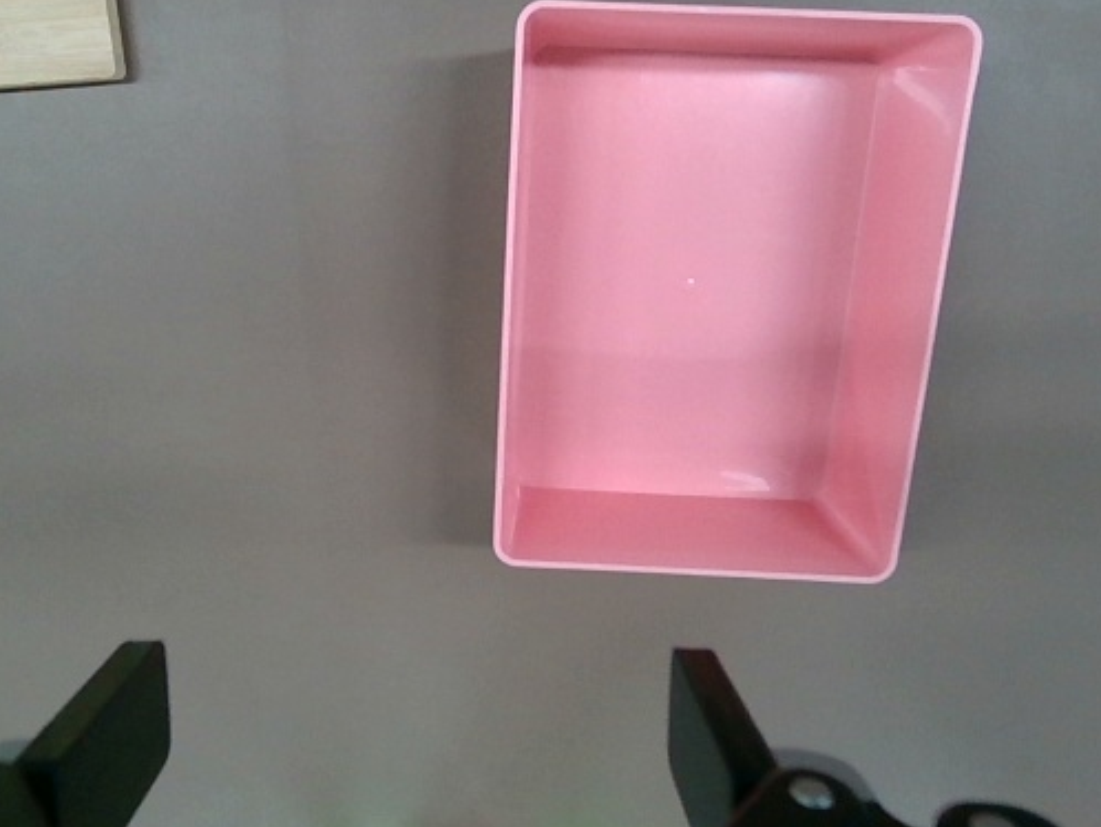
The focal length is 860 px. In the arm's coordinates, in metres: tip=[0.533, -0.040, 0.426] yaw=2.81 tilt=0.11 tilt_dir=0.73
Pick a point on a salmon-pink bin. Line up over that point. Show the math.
Salmon-pink bin: pixel (724, 536)
Going straight down, the gripper lands at: (493, 310)
Offset right in the image ~ 0.149 m
Offset up in the image ~ -0.138 m
Image right, in the arm's axes = (cos(yaw), sin(yaw)) = (cos(2.81), sin(2.81)) = (-0.946, 0.326)
Image up, in the arm's axes = (-sin(yaw), cos(yaw)) = (-0.326, -0.946)
Move = offset right * image right + offset up * image up = 0.149 * (-0.946, 0.326) + (-0.138) * (-0.326, -0.946) = (-0.096, 0.179) m
Target = tip + move = (0.533, -0.040) + (-0.096, 0.179) = (0.437, 0.139) m
Distance to move = sqrt((-0.096)**2 + 0.179**2) = 0.203 m
Lined up before moving (within 0.02 m)? 0.203 >= 0.02, so no
